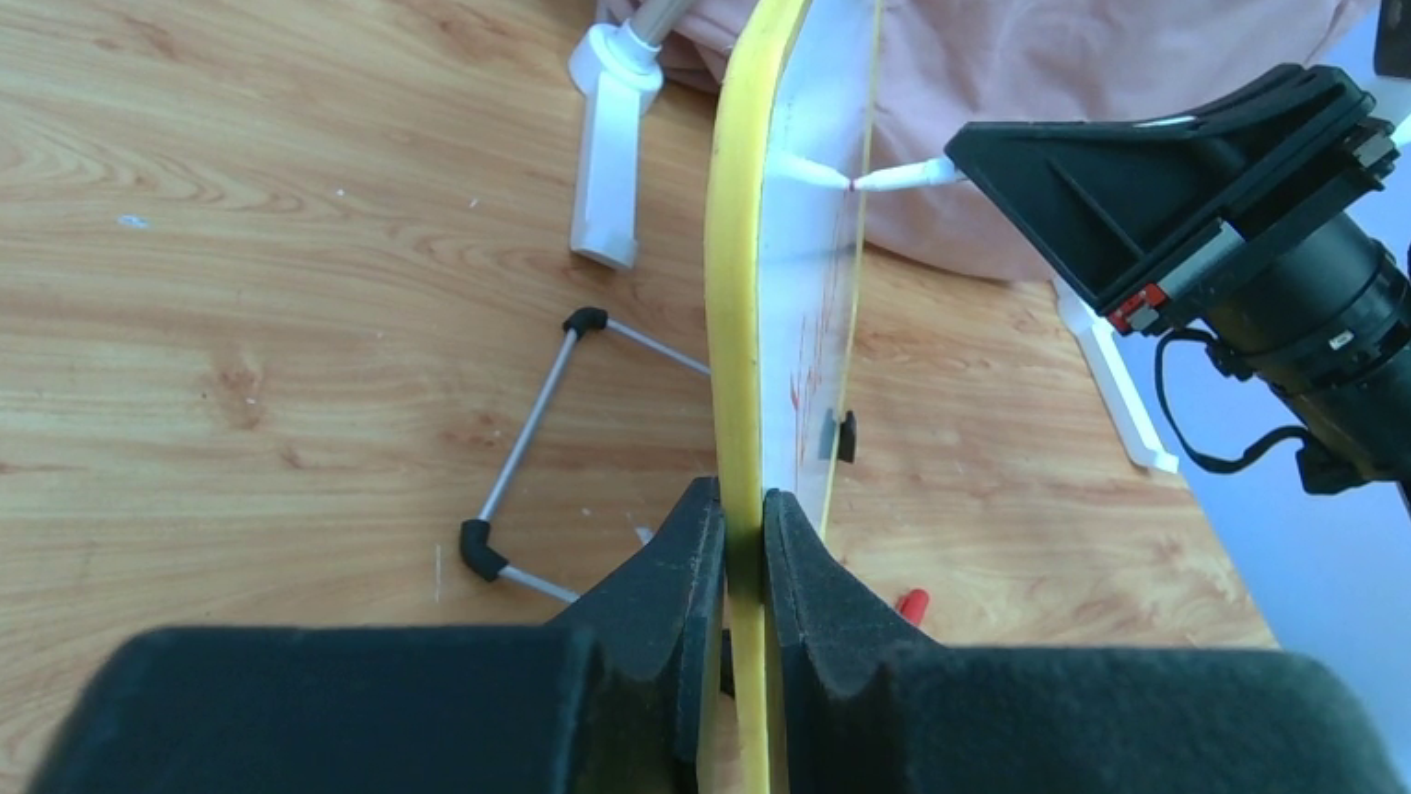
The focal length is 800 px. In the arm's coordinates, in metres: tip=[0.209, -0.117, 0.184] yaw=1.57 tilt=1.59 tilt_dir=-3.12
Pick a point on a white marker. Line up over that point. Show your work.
White marker: pixel (931, 172)
Where the gripper would land: (446, 754)
Error right in the image ≈ 0.077 m
Error up in the image ≈ 0.178 m
Image right, in the arm's axes = (cos(yaw), sin(yaw)) = (cos(1.57), sin(1.57)) = (0.001, 1.000)
Image up, in the arm's axes = (-sin(yaw), cos(yaw)) = (-1.000, 0.001)
Move = error right * image right + error up * image up = 0.077 * (0.001, 1.000) + 0.178 * (-1.000, 0.001) = (-0.178, 0.077) m
New position = tip + move = (0.209, -0.117) + (-0.178, 0.077) = (0.031, -0.040) m
Length of the move = sqrt((-0.178)^2 + 0.077^2) = 0.194 m
Lined up already (within 0.02 m)? 0.194 >= 0.02, so no
